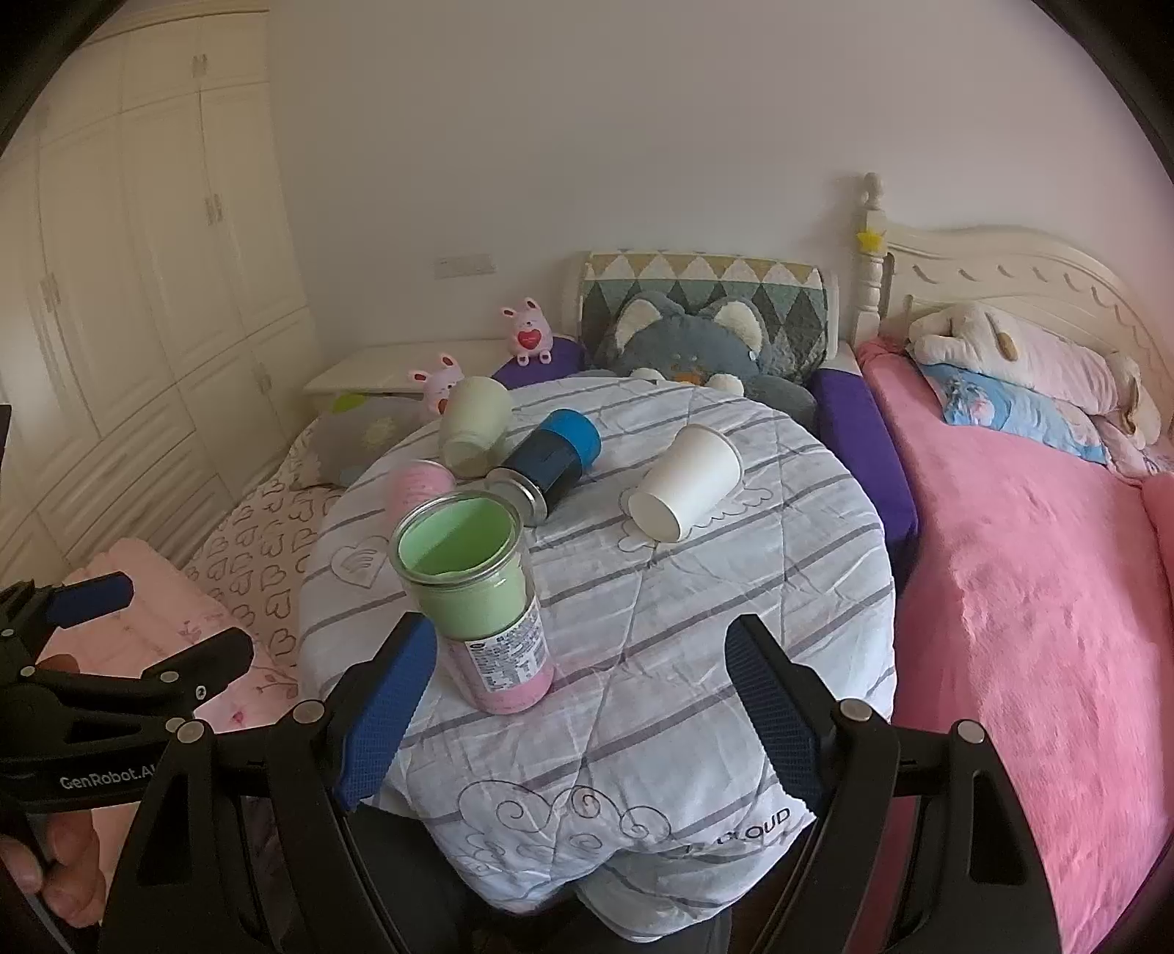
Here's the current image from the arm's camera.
Dragging both straight at the camera, does the pale green cup at [458, 548] reach it before the white paper cup at [698, 468]? -> yes
Supposing the image were spun a quarter turn twice, would the white paper cup at [698, 468] lie to the right or left of the pale green cup at [458, 548]? -> left
Reading this photo right to left, which comes first, the white paper cup at [698, 468] or the pale green cup at [458, 548]? -> the white paper cup
